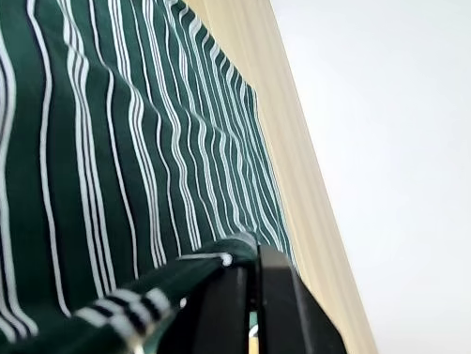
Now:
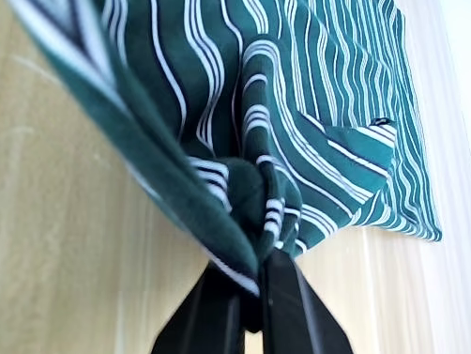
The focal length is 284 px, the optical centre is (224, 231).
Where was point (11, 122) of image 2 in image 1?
out of view
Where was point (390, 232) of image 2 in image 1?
hidden
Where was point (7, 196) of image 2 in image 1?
out of view
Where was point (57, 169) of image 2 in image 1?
out of view
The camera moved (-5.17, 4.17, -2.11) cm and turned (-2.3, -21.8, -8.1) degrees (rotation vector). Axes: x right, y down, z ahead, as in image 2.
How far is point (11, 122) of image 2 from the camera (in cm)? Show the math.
Same point in image 1: out of view, so can't triangulate
Depth ≈ 9.4 cm
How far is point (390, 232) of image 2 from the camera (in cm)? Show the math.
Same point in image 1: hidden, so can't triangulate
Depth ≈ 27.6 cm
